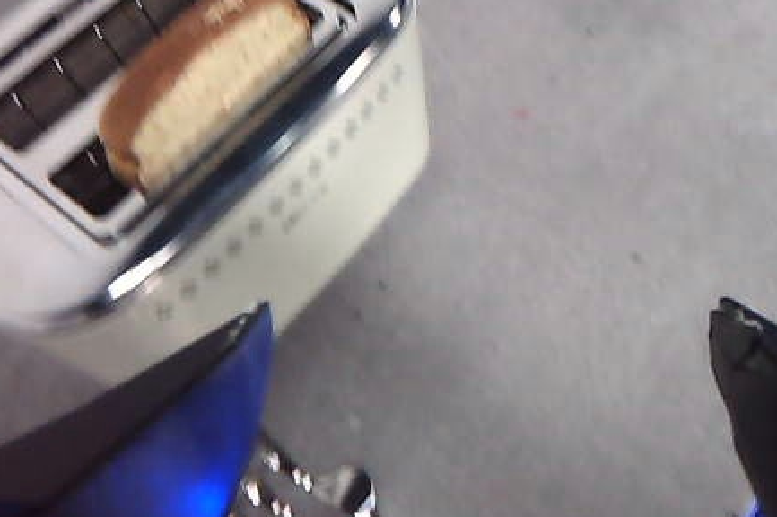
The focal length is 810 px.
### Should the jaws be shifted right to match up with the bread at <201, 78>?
Nope.

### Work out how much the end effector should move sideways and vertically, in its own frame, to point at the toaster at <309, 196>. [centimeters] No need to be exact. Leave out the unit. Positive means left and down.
[+9, +9]

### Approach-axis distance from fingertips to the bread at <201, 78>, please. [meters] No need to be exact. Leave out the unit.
0.21

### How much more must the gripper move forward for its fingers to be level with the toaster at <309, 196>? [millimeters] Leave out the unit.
267

